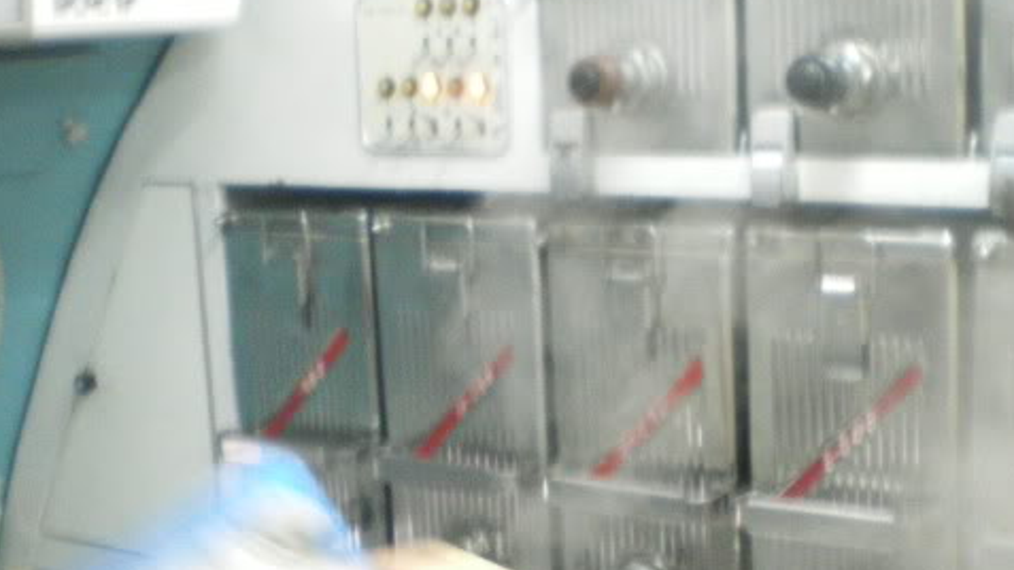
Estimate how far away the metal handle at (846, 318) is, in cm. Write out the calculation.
Endpoints: (838, 253), (849, 383)
Real span ~ 10.3 cm
Span in pixels = sqrt((849 - 838)**2 + (383 - 253)**2) = 130 px
Focal length ~ 1770 px
Depth = focal length * real span / span in pixels = 1770 * 10.3 / 130 = 140.2 cm
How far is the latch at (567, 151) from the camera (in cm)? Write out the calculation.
Endpoints: (567, 106), (573, 197)
Real span ~ 7.7 cm
Span in pixels = sqrt((573 - 567)**2 + (197 - 106)**2) = 91 px
Depth = focal length * real span / span in pixels = 1770 * 7.7 / 91 = 149.8 cm
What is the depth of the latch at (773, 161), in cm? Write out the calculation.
Endpoints: (772, 105), (773, 206)
Real span ~ 8.0 cm
Span in pixels = sqrt((773 - 772)**2 + (206 - 105)**2) = 101 px
Depth = focal length * real span / span in pixels = 1770 * 8.0 / 101 = 140.2 cm
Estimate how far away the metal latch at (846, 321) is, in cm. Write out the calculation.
Endpoints: (836, 242), (848, 383)
Real span ~ 11.2 cm
Span in pixels = sqrt((848 - 836)**2 + (383 - 242)**2) = 142 px
Depth = focal length * real span / span in pixels = 1770 * 11.2 / 142 = 139.6 cm
